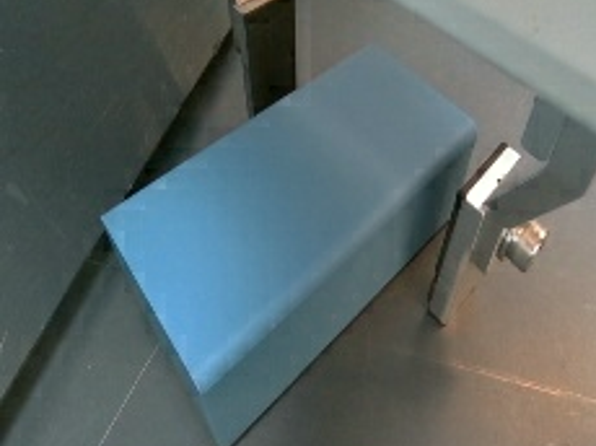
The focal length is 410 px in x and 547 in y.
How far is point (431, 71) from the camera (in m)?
0.20
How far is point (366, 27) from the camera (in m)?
0.21
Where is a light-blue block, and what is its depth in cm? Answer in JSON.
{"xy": [252, 255], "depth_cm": 9.9}
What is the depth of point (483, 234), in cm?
10.1
